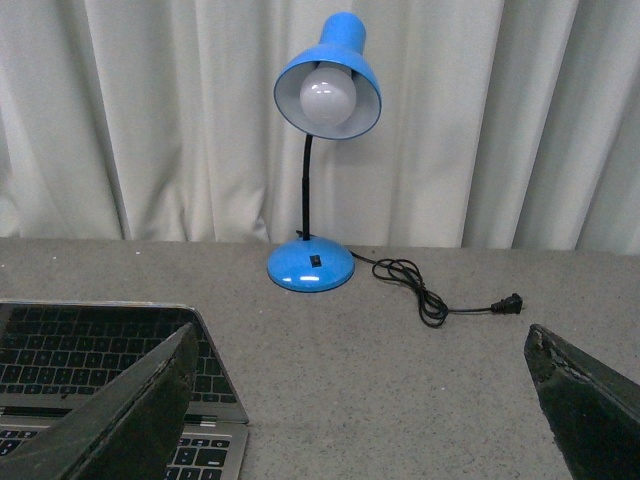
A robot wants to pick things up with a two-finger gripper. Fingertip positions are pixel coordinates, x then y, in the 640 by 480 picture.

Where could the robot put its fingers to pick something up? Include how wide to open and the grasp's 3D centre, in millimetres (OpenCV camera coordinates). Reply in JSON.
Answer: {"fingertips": [[407, 300], [433, 292]], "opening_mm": 44, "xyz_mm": [144, 74, 570]}

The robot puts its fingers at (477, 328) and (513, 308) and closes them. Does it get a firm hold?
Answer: No

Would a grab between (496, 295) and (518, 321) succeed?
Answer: Yes

